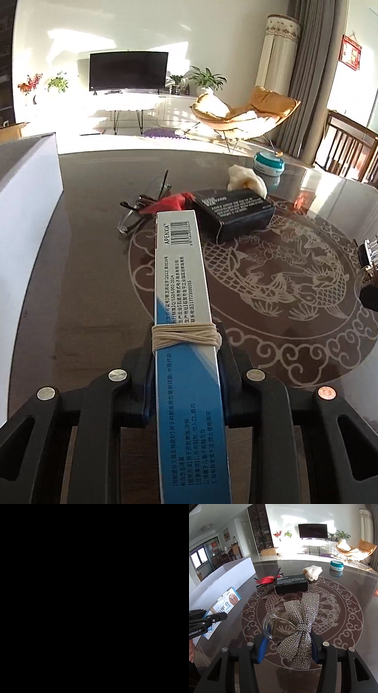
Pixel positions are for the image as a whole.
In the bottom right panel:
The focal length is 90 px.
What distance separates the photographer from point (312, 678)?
0.338 ft

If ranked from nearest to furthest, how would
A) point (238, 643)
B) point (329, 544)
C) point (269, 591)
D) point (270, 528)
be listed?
point (238, 643) → point (269, 591) → point (329, 544) → point (270, 528)

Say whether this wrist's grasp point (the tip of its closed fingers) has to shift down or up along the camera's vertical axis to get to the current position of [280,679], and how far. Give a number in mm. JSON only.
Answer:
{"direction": "down", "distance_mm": 101}

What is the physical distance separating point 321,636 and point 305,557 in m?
2.30

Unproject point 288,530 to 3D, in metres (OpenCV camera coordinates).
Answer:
(0.125, -2.235, 2.319)

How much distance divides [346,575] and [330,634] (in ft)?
0.99

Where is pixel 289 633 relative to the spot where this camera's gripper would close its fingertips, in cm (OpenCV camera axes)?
(0.6, 3.2, 5.6)

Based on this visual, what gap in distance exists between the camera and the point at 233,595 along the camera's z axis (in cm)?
19.7

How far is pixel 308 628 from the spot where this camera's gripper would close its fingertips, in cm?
3.7

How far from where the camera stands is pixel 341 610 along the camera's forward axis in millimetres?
196

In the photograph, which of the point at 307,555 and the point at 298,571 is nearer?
the point at 298,571

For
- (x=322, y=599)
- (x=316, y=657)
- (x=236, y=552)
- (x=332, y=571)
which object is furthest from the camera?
(x=236, y=552)

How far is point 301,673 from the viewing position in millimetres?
116

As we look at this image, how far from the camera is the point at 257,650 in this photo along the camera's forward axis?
0.229ft

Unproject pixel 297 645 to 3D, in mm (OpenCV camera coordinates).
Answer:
(15, 53, 90)

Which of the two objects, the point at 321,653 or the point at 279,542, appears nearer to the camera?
the point at 321,653

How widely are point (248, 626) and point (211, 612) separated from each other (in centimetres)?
10.4

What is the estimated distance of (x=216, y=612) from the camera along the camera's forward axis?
16.2cm

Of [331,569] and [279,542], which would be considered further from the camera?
[279,542]

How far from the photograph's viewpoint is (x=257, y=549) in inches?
124.03

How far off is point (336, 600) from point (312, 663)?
0.18m

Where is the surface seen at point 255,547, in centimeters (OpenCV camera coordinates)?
(-146.7, -263.9, 387.7)

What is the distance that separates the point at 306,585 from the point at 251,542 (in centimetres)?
481.4

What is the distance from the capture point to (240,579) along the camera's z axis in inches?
15.08

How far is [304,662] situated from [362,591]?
0.32m

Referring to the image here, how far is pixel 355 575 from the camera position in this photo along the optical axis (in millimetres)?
307

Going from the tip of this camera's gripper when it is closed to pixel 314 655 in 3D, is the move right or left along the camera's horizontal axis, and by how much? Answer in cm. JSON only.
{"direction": "right", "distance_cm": 2.2}
